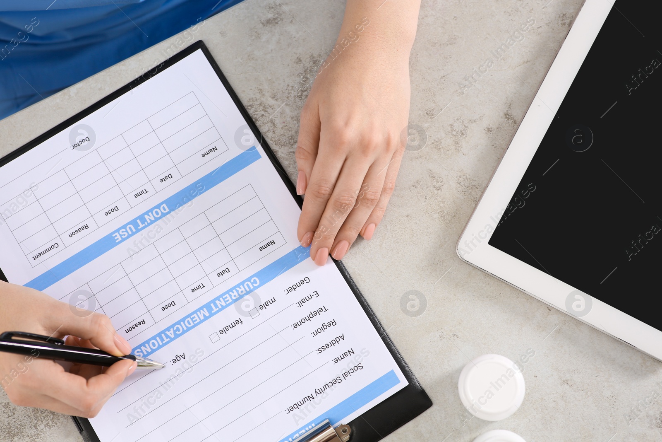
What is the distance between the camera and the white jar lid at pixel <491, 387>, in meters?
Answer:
About 0.332 meters.
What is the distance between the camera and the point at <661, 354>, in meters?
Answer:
About 0.344 meters.
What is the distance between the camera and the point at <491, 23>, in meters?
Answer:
About 0.395 meters.
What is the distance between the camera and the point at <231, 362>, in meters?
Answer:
About 0.355 meters.
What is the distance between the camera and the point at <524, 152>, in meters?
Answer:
About 0.359 meters.
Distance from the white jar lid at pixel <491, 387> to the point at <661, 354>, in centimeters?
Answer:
About 13.1 centimeters.
